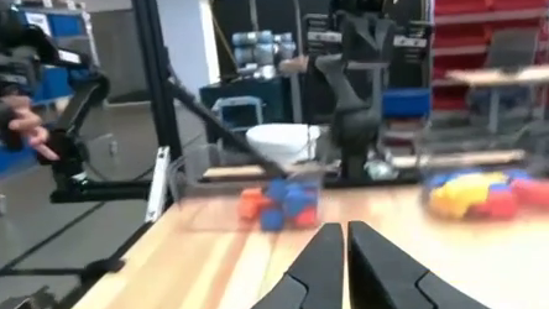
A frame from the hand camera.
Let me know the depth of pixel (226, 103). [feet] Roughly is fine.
9 feet.
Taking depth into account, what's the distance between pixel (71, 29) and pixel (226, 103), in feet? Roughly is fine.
7 feet.
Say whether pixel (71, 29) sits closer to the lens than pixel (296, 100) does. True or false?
False.
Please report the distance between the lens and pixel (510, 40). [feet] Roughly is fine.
11 feet.
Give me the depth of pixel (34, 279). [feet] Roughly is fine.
7 feet.
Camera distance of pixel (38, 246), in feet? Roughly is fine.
8 feet.
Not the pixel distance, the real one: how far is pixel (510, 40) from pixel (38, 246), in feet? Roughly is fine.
13 feet.
